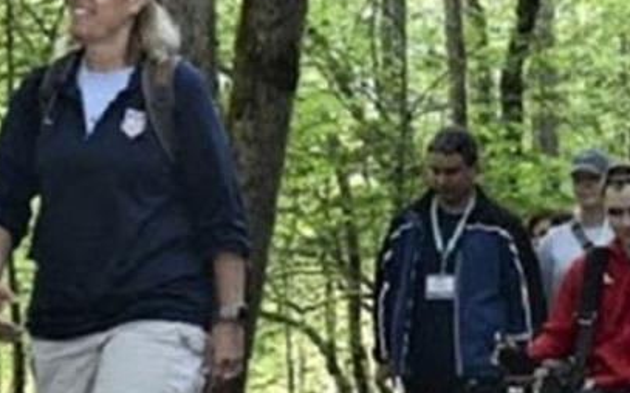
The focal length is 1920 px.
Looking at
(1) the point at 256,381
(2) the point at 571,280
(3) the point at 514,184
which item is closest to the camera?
(2) the point at 571,280

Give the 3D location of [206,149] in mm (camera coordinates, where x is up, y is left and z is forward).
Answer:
(123, 283, 5066)

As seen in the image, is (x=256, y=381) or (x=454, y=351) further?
(x=256, y=381)

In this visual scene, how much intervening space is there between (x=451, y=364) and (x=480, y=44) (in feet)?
35.4

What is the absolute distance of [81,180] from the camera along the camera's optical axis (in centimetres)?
504

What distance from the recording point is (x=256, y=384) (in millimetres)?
19326

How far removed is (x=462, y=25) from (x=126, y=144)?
38.6 ft

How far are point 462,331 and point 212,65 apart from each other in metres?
1.63

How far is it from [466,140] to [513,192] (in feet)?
23.6

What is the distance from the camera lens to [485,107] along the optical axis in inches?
690

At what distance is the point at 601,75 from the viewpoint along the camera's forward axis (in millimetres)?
22095

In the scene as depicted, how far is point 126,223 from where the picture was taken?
4987 mm

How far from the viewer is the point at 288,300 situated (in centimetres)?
1714

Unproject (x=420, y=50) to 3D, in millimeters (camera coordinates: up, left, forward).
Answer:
(1528, -1100, 20056)

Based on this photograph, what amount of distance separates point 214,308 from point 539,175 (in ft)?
36.0

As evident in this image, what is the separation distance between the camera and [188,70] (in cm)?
518

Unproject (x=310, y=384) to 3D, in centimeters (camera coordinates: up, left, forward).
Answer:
(-234, 6, 2388)

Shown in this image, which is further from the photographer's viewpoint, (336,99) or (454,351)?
(336,99)

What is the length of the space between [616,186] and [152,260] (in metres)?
2.94

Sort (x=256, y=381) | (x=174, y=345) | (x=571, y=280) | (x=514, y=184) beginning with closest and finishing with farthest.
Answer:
(x=174, y=345), (x=571, y=280), (x=514, y=184), (x=256, y=381)

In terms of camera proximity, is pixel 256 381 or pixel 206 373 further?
pixel 256 381

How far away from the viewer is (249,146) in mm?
9732

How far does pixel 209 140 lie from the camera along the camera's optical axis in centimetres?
508
